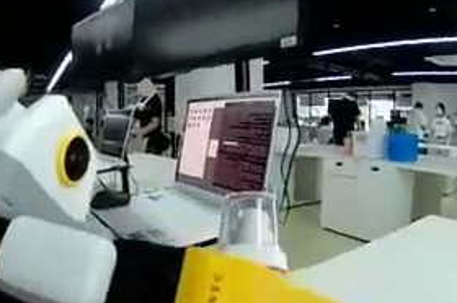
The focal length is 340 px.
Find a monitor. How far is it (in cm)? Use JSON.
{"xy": [229, 131], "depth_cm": 73.0}
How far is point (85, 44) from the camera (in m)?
1.395
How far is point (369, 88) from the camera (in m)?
5.109
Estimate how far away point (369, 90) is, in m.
5.034
